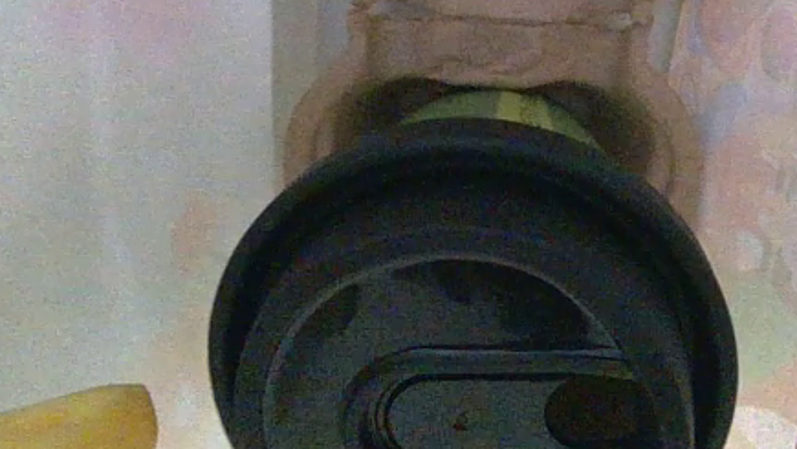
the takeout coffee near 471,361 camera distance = 9.0 cm
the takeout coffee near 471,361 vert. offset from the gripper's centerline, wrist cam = up: 1.0 cm
